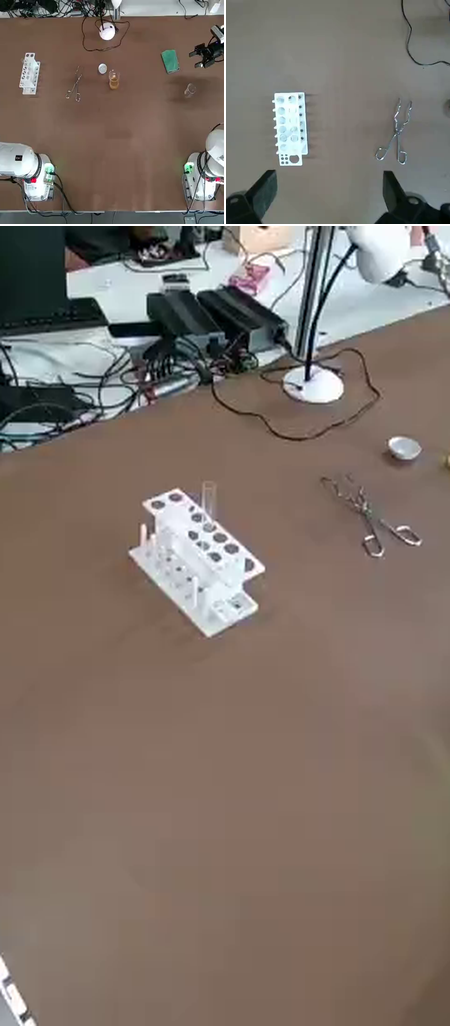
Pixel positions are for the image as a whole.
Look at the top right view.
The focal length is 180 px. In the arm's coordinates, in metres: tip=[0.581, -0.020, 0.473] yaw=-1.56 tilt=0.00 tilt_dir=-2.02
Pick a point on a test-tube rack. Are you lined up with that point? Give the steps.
Test-tube rack: pixel (289, 129)
Spot straight below the gripper: (340, 111)
Offset right in the image ≈ -0.150 m
Offset up in the image ≈ -0.041 m
Image right, in the arm's axes = (cos(yaw), sin(yaw)) = (cos(-1.56), sin(-1.56)) = (0.011, -1.000)
Image up, in the arm's axes = (-sin(yaw), cos(yaw)) = (1.000, 0.011)
Move = offset right × image right + offset up × image up = -0.150 × (0.011, -1.000) + (-0.041) × (1.000, 0.011) = (-0.043, 0.150) m
New position = tip + move = (0.581, -0.020) + (-0.043, 0.150) = (0.538, 0.130) m
Distance to move = √((-0.043)² + 0.150²) = 0.156 m
Lined up (within 0.02 m)? 0.156 ≥ 0.02, so no
